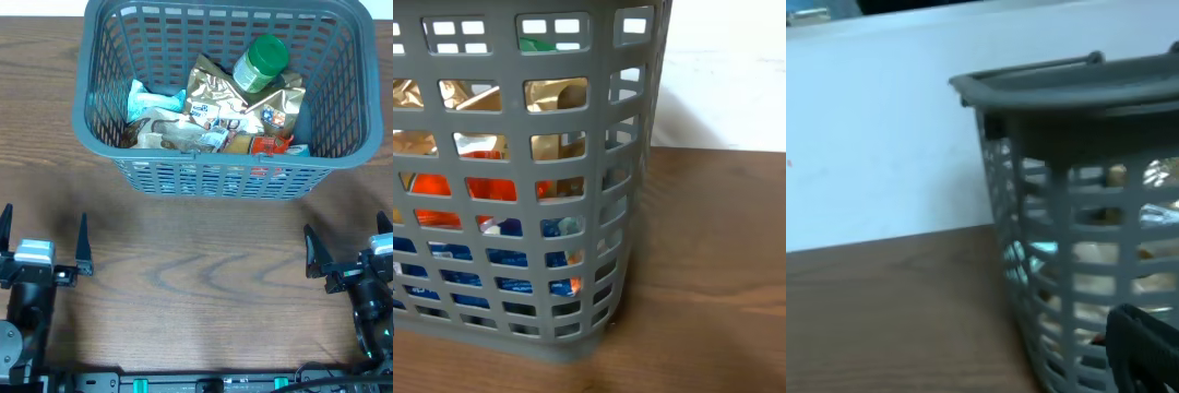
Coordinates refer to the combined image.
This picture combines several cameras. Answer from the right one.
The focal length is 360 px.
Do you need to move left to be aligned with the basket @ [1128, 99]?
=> no
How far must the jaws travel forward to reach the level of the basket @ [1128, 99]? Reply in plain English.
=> The fingertips would draw even with the basket @ [1128, 99] after a forward move of 8.1 centimetres.
